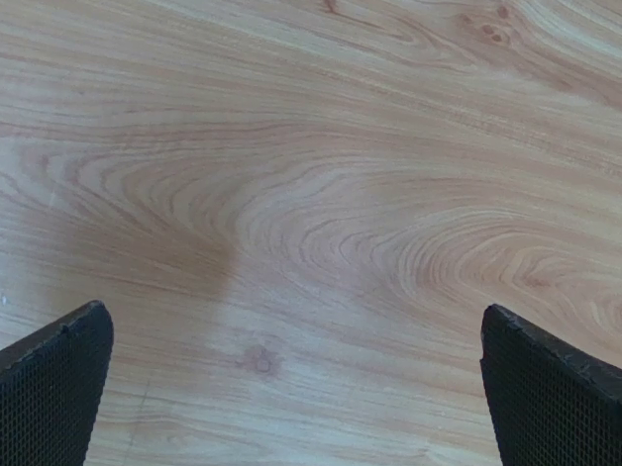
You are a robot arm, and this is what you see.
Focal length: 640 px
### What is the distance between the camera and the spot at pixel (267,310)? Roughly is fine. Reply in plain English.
The estimated depth of the spot at pixel (267,310) from the camera is 10 inches.

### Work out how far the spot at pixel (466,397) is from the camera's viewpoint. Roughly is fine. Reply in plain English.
The z-distance from the camera to the spot at pixel (466,397) is 11 inches.

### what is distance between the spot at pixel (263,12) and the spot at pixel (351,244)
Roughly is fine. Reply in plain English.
The spot at pixel (263,12) and the spot at pixel (351,244) are 4 inches apart.

